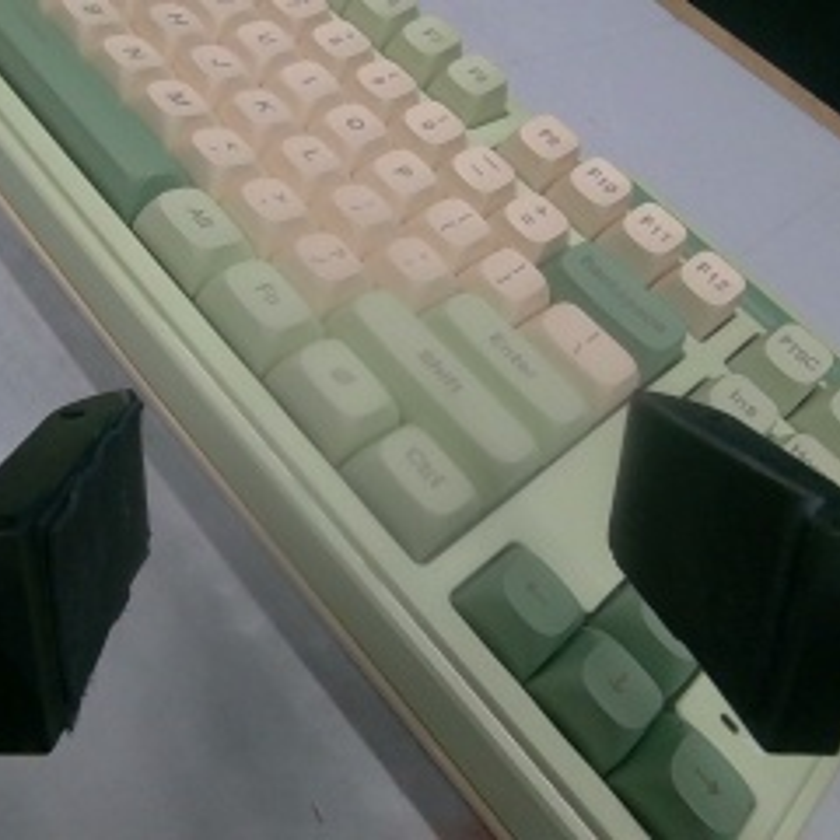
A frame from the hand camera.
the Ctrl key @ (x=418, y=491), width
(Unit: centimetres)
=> approximately 2.1 cm
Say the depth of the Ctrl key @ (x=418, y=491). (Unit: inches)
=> approximately 5.4 in
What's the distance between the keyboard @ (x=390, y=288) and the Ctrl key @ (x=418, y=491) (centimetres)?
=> approximately 5.2 cm
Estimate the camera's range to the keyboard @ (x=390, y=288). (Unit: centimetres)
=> approximately 16.7 cm
